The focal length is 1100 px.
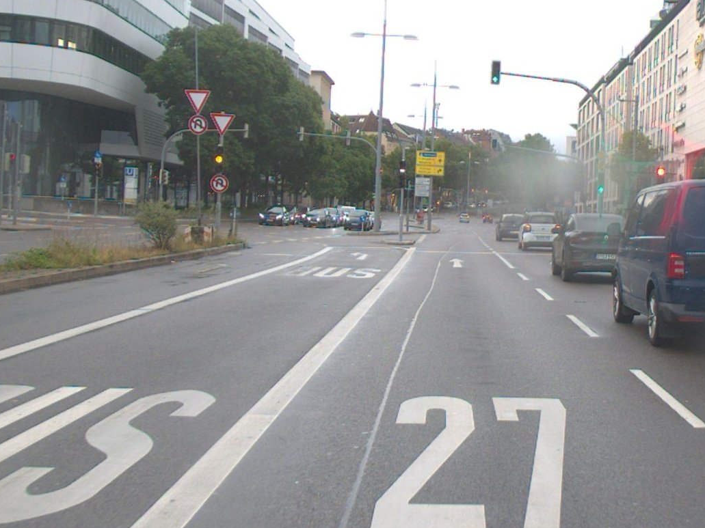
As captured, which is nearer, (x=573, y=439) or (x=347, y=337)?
(x=573, y=439)

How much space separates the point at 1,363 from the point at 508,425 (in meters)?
5.43

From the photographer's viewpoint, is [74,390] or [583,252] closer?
[74,390]

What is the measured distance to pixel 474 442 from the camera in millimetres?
7691

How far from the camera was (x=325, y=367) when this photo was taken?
442 inches

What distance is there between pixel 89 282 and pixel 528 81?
2920 centimetres

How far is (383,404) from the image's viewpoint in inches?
358

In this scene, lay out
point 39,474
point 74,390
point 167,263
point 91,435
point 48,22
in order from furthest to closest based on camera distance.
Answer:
point 48,22
point 167,263
point 74,390
point 91,435
point 39,474

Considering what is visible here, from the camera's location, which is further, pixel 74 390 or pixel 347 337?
pixel 347 337

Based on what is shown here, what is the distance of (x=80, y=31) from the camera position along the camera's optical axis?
267 feet

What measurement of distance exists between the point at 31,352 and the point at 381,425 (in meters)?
5.43

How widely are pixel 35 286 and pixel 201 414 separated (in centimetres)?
1291

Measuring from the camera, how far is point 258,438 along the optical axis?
25.1 ft

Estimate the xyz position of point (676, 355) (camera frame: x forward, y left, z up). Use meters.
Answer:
(12.19, -3.64, -1.00)

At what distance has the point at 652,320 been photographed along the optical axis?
43.2 ft

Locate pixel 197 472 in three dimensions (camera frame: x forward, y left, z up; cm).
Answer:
(680, 91, -118)

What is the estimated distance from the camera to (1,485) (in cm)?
657

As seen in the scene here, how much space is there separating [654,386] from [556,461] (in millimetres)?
3304

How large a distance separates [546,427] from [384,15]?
65.8 m

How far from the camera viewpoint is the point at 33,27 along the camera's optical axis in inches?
3134

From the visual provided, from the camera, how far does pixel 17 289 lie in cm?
1969

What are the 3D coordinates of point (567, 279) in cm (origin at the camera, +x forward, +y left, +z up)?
(2547, -500, -35)

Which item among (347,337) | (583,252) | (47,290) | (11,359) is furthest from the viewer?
(583,252)
